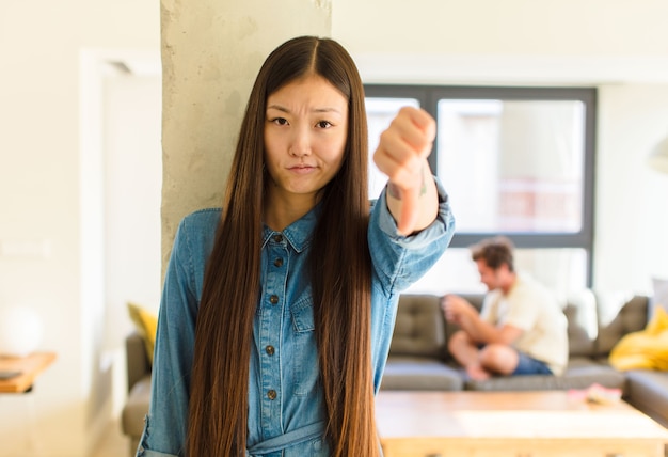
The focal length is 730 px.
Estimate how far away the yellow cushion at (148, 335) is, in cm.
392.0
